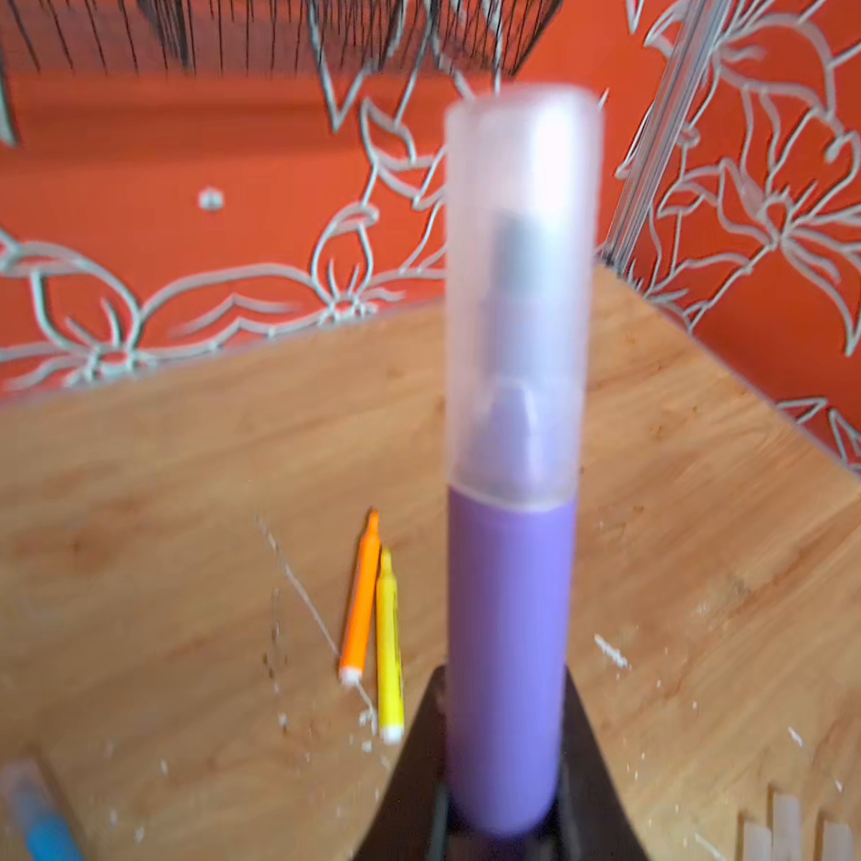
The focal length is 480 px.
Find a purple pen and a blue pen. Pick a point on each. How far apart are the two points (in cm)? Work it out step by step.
Purple pen: pixel (523, 138), depth: about 4.5 cm
Blue pen: pixel (35, 814), depth: about 25.1 cm
Gap across the image: about 32.5 cm
Depth gap = 25.1 - 4.5 = 20.6 cm
Total distance = sqrt(gap across the image^2 + depth gap^2) = sqrt(32.5^2 + 20.6^2) = 38.5 cm
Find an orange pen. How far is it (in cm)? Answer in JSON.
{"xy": [365, 581], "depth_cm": 35.5}
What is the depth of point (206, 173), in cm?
42.0
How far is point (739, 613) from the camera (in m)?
0.405
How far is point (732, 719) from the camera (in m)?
0.349
